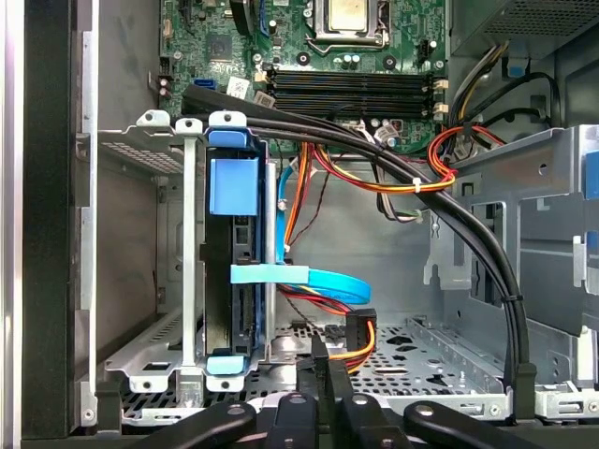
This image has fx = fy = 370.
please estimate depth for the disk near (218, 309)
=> ~6.9 in.
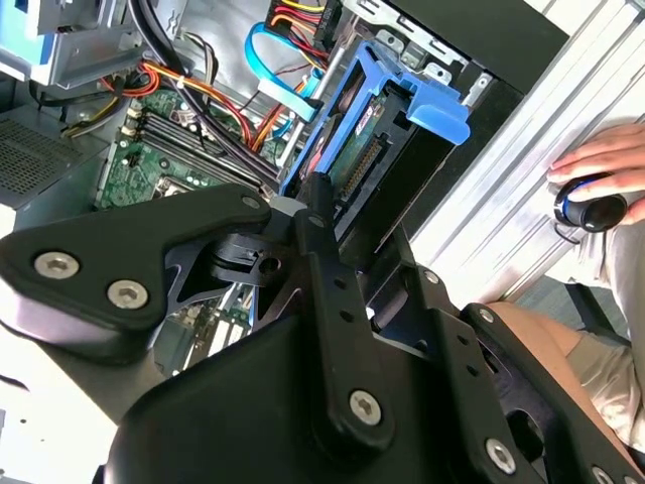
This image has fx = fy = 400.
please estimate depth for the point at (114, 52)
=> ~12.2 in.
